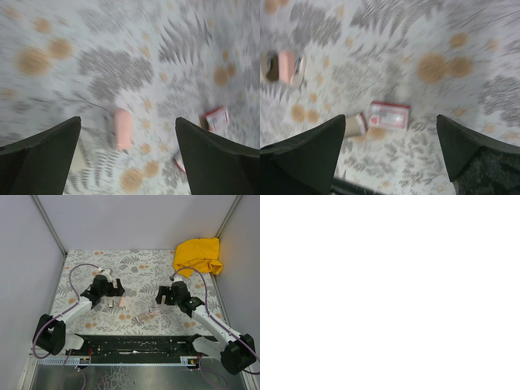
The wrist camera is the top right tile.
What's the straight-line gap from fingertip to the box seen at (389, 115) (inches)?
4.3 inches in a straight line.
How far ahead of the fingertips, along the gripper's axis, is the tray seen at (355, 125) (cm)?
About 7.0 centimeters, forward only.
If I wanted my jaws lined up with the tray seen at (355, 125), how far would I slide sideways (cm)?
My estimate is 6.6 centimeters to the left.
